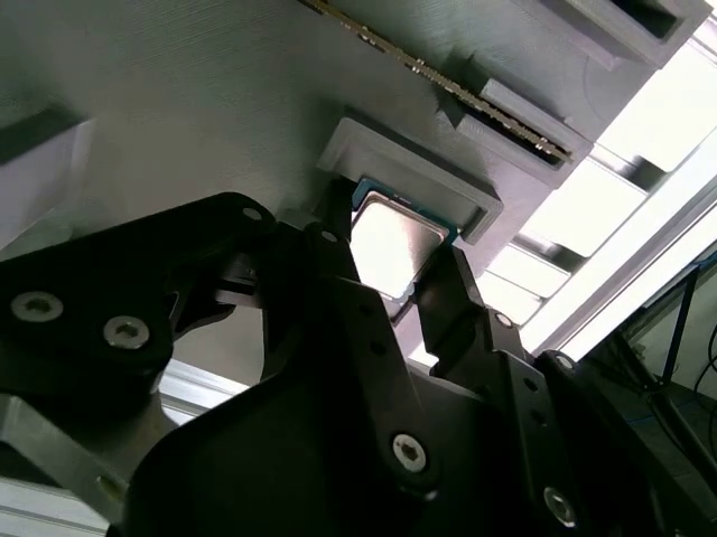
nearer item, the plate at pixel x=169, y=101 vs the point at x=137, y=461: the point at x=137, y=461
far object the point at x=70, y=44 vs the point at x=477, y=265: the point at x=477, y=265
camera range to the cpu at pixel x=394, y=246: 147 millimeters
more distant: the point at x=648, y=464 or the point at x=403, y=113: the point at x=403, y=113
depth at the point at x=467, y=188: 139 millimeters
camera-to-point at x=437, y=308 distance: 145 millimeters
